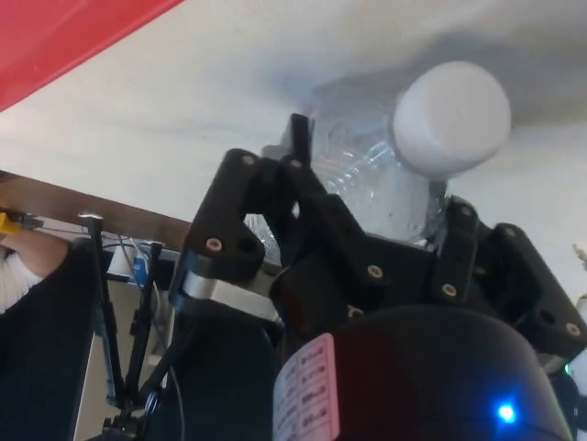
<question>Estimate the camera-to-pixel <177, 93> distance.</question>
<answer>Approx. 260 mm</answer>
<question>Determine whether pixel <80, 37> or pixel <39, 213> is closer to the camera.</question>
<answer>Pixel <80, 37></answer>
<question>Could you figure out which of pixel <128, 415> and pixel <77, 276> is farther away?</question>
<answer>Pixel <77, 276></answer>
